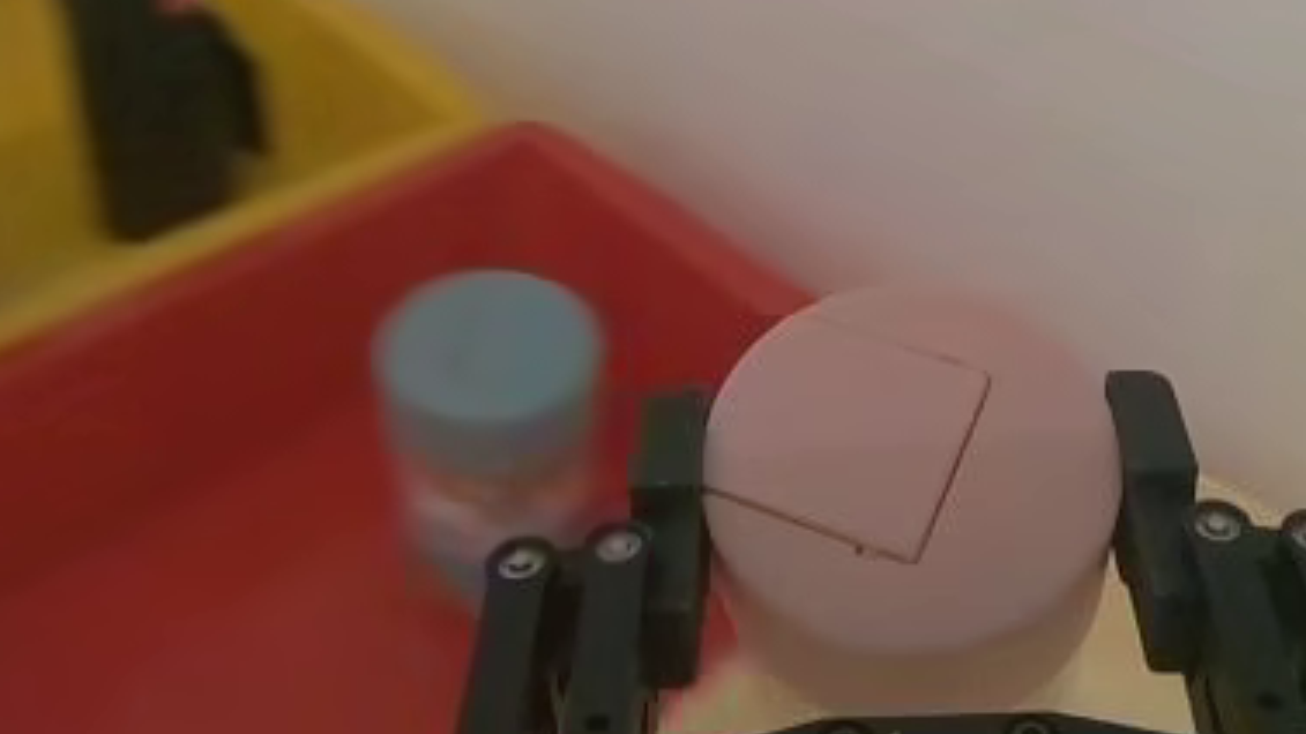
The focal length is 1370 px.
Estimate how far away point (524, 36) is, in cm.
45.0
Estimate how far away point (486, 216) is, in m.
0.400
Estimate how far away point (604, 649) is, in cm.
14.1
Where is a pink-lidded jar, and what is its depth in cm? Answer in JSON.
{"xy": [902, 469], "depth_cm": 16.3}
